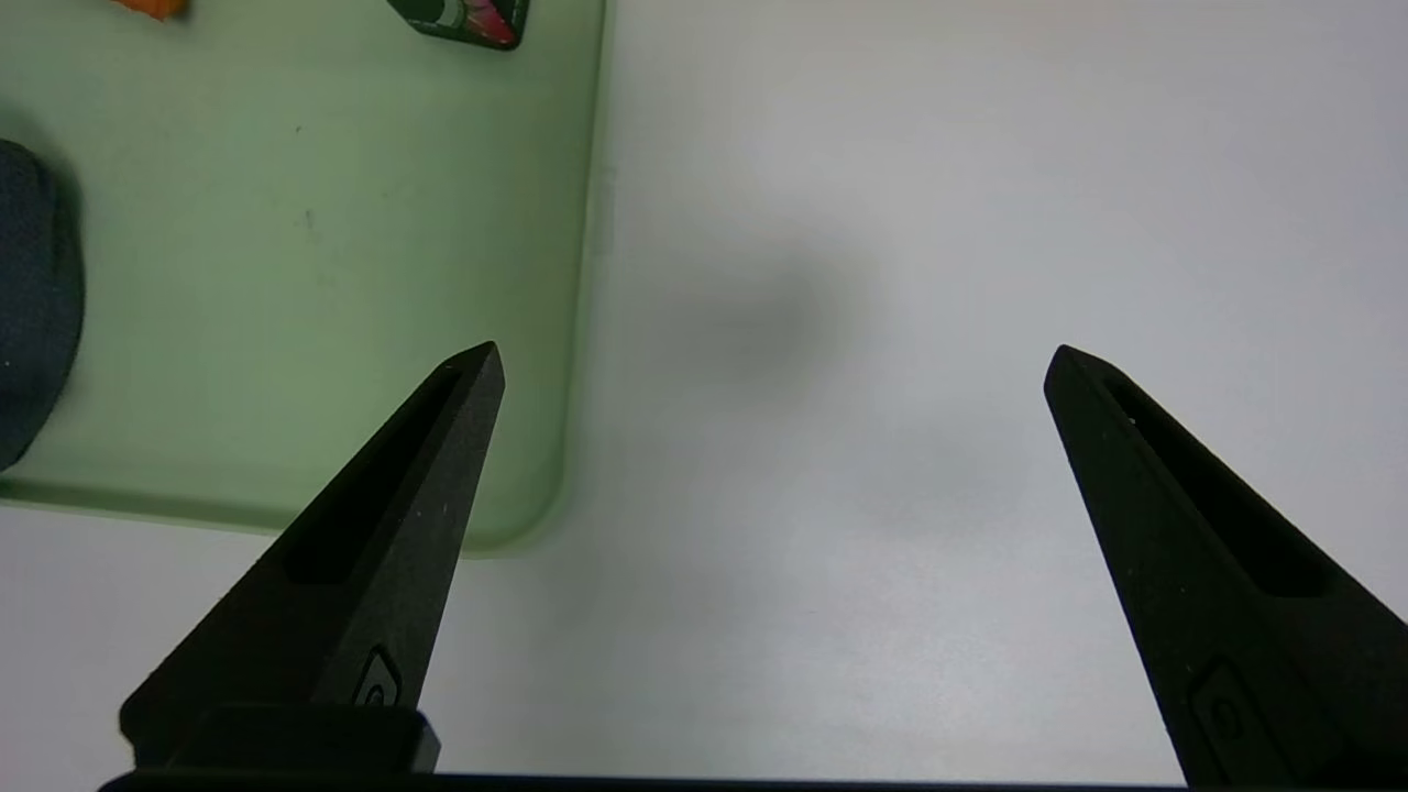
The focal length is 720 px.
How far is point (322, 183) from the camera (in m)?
0.264
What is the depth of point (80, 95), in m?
0.270
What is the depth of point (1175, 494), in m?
0.090
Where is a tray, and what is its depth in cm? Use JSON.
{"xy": [325, 163], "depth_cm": 26.5}
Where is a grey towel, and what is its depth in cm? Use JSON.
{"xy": [41, 271], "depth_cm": 25.0}
